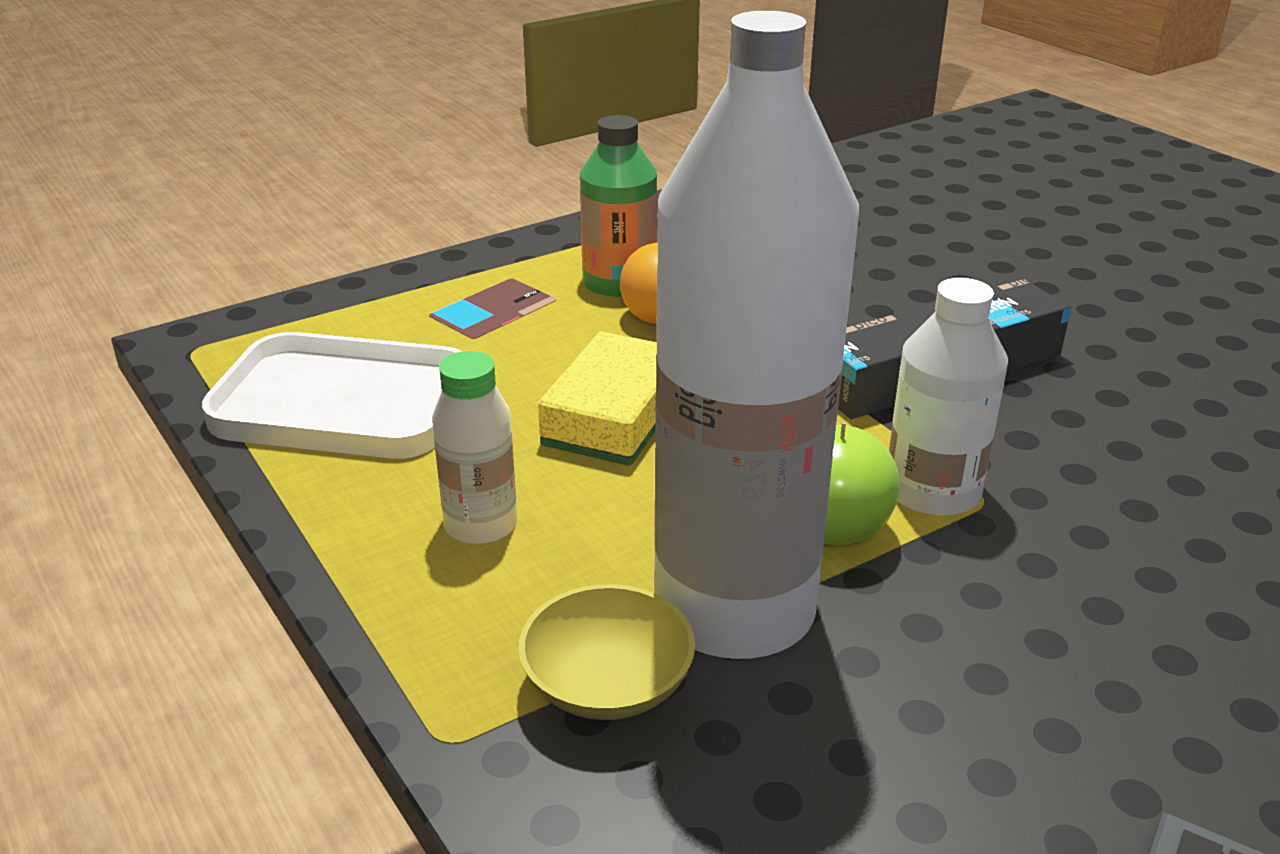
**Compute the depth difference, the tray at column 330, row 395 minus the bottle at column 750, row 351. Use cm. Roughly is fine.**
About 31 cm.

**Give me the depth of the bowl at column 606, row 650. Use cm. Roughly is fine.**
About 63 cm.

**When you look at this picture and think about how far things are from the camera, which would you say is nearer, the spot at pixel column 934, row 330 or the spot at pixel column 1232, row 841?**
The spot at pixel column 1232, row 841.

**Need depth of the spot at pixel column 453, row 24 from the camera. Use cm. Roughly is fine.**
About 392 cm.

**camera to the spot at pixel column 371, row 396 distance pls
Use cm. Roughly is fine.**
About 84 cm.

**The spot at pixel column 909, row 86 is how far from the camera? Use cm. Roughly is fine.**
About 287 cm.

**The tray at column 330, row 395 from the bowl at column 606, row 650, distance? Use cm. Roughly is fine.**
About 31 cm.

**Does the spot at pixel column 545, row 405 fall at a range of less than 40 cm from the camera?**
No.

